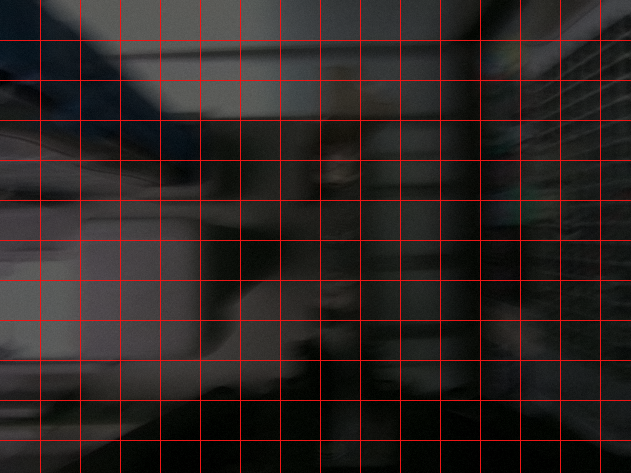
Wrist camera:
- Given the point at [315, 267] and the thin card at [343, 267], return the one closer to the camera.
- The point at [315, 267] and the thin card at [343, 267] differ in depth, and the closer of them is the thin card at [343, 267].
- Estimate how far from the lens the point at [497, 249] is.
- The depth of the point at [497, 249] is 0.196 meters.
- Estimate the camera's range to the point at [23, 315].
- Along the camera's viewing axis, the point at [23, 315] is 0.197 meters out.
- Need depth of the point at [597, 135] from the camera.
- From the lens, the point at [597, 135] is about 0.125 meters away.
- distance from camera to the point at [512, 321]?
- The depth of the point at [512, 321] is 0.183 meters.
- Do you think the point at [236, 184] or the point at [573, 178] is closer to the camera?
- Of the point at [236, 184] and the point at [573, 178], the shallower in depth is the point at [573, 178].
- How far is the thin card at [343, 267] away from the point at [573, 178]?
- Going straight from the thin card at [343, 267] to the point at [573, 178] covers 0.089 meters.
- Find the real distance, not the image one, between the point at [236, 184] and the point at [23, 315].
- Taking depth into account, the point at [236, 184] and the point at [23, 315] are 0.128 meters apart.
